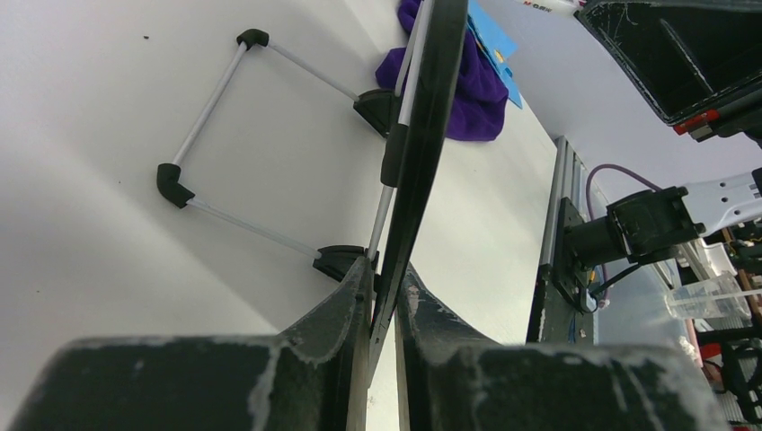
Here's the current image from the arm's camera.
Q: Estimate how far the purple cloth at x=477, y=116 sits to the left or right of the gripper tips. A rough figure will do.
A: right: 12 centimetres
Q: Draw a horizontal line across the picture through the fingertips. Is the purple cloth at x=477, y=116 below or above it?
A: above
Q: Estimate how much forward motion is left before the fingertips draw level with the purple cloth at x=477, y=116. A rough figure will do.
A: 32 centimetres
